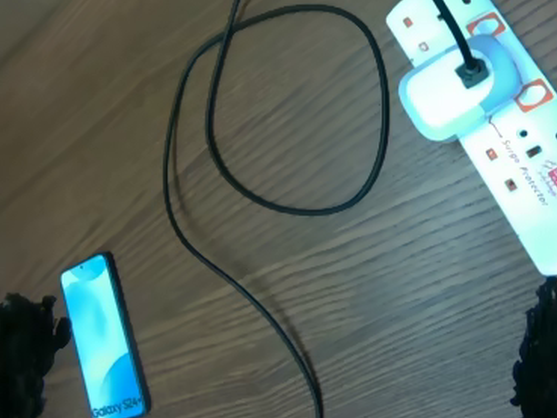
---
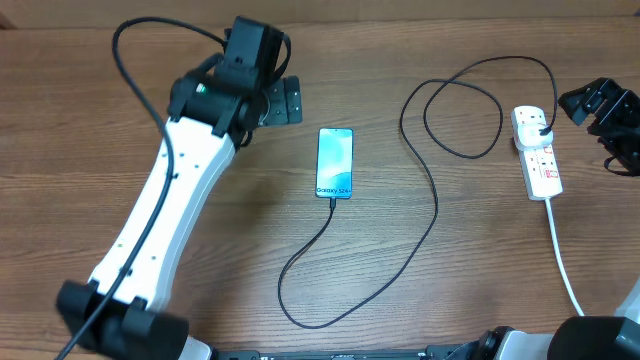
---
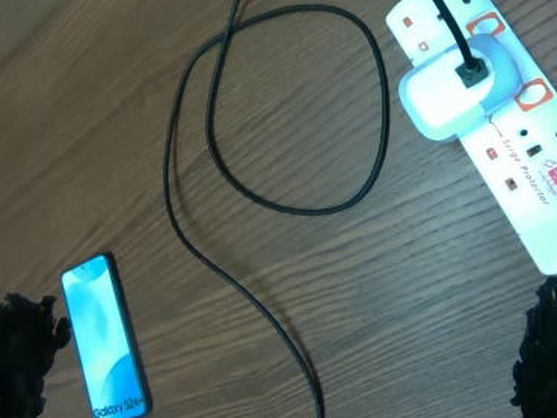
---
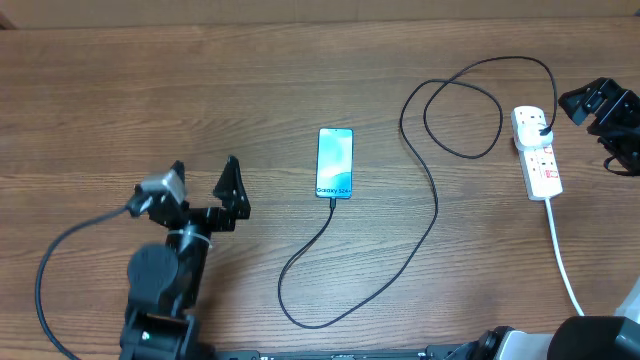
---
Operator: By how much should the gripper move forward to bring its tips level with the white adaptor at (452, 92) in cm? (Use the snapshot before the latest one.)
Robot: 21.2
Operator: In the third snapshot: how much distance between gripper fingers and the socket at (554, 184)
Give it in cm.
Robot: 25.6
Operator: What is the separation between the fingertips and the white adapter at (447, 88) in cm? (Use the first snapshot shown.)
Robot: 23.3
